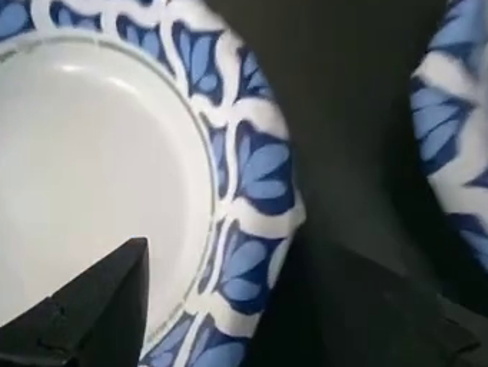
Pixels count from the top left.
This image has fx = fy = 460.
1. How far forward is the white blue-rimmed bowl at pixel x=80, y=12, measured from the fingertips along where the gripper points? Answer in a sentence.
Projected onto the approach axis, the distance from the fingertips to the white blue-rimmed bowl at pixel x=80, y=12 comes to 8.7 cm.
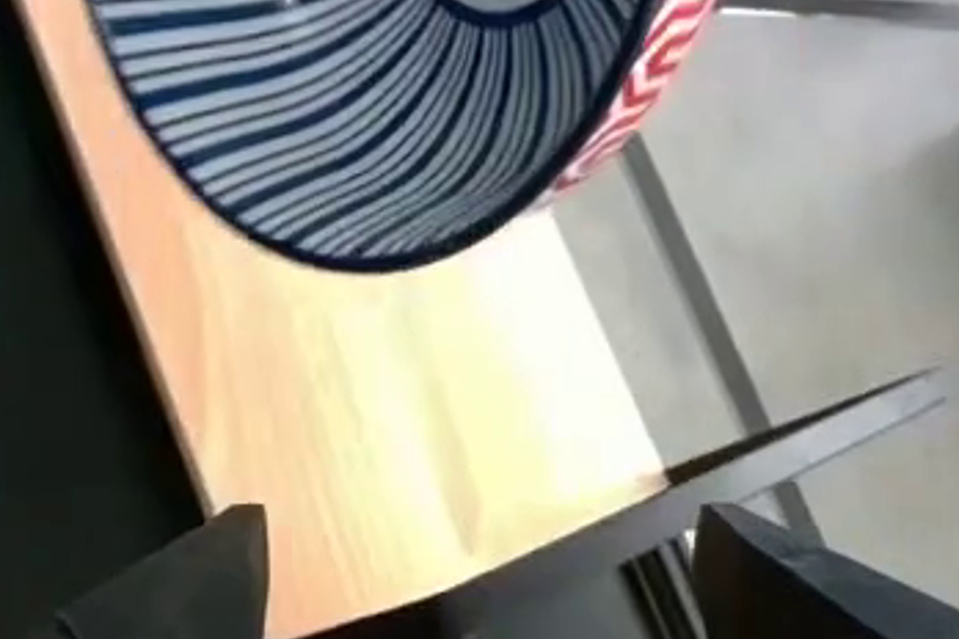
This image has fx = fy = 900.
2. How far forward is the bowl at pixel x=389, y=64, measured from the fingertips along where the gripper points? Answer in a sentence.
Projected onto the approach axis, the distance from the fingertips to the bowl at pixel x=389, y=64 comes to 9.1 cm.
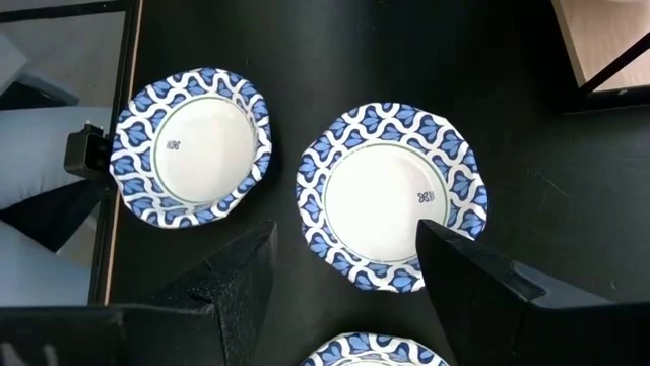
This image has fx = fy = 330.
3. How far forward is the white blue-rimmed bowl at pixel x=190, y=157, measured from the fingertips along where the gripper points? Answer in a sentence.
Projected onto the approach axis, the distance from the fingertips to the white blue-rimmed bowl at pixel x=190, y=157 comes to 28.7 cm.
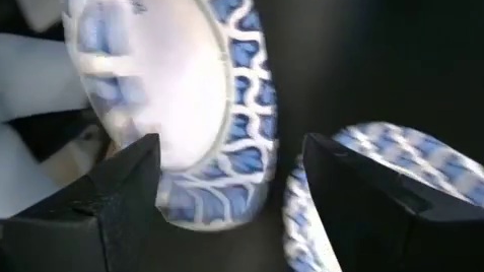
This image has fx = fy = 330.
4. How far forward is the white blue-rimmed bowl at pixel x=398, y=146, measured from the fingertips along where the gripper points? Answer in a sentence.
Projected onto the approach axis, the distance from the fingertips to the white blue-rimmed bowl at pixel x=398, y=146 comes to 18.5 cm.
